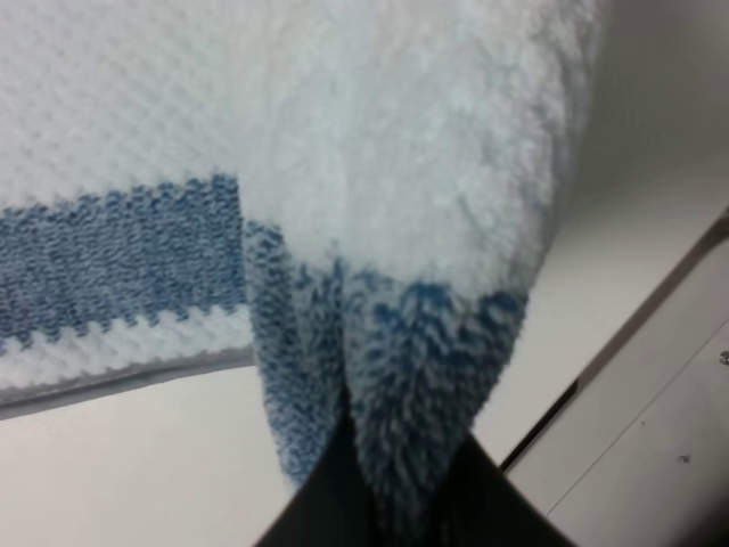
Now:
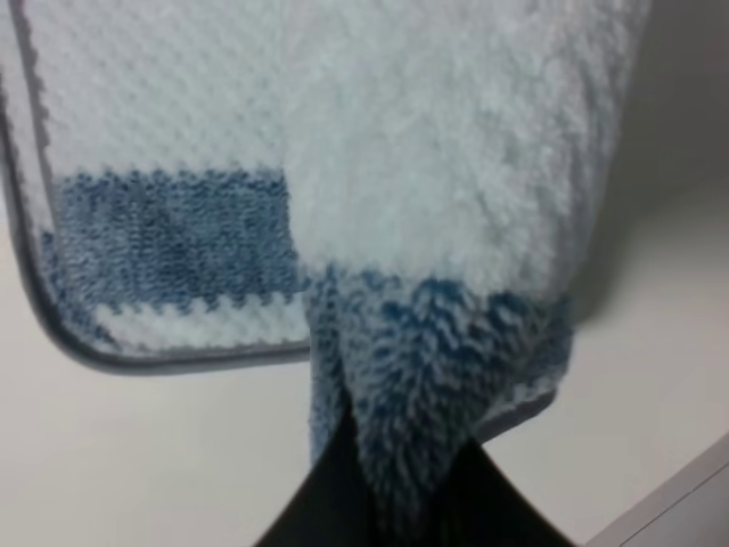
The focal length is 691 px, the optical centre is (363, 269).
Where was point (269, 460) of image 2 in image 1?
[122, 492]
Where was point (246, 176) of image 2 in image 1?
[48, 209]
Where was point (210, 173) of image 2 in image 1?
[11, 211]
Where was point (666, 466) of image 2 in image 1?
[501, 441]
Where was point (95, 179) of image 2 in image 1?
out of view
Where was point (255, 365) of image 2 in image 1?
[91, 397]
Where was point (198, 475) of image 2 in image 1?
[54, 517]
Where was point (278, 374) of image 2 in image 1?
[117, 404]
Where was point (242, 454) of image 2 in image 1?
[93, 489]
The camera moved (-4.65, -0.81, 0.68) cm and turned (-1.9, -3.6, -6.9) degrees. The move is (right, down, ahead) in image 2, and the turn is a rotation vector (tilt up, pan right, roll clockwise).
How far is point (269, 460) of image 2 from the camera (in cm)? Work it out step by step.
Match in image 1: (122, 492)
Lens distortion: small
With the camera's turn undone = (122, 492) rotated by (1.9, 3.6, 6.9) degrees = (149, 436)
Disparity in x = 149 − 269 = -120 px
Pixels from centre = 149 − 363 = -214 px
Depth = (focal length × move right − pixels from centre × move ahead) / disparity = (691 × (-4.65) − (-214) × 0.68) / (-120) = (-3213.15 − (-145.52)) / (-120) = -3067.63 / (-120) = 25.6 cm
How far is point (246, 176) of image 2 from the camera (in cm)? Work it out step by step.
Match in image 1: (48, 209)
Lens distortion: small
With the camera's turn undone = (48, 209) rotated by (1.9, 3.6, 6.9) degrees = (108, 154)
Disparity in x = 108 − 246 = -138 px
Pixels from centre = 108 − 363 = -255 px
Depth = (focal length × move right − pixels from centre × move ahead) / disparity = (691 × (-4.65) − (-255) × 0.68) / (-138) = (-3213.15 − (-173.4)) / (-138) = -3039.75 / (-138) = 22.0 cm
